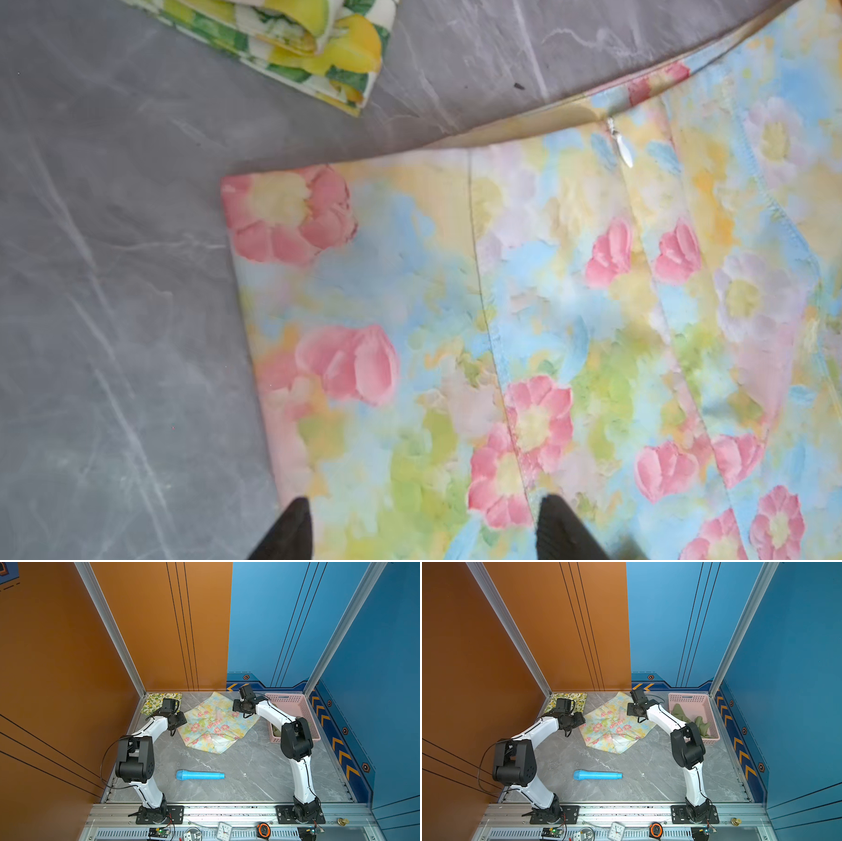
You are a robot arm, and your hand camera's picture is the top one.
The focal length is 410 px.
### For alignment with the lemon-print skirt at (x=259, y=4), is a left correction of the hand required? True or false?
True

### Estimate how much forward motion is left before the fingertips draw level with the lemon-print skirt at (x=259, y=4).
Roughly 10cm.

